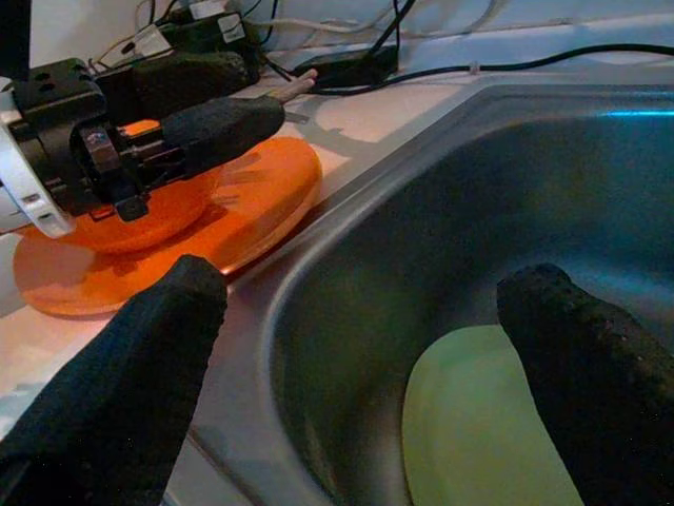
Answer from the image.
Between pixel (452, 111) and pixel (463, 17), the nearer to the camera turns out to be pixel (452, 111).
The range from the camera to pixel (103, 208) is 183 mm.
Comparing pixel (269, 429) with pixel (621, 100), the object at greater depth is pixel (621, 100).
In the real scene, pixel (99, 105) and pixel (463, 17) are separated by 425 mm, point to point.
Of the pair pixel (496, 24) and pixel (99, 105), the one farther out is pixel (496, 24).
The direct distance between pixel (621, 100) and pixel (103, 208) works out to 381 mm.
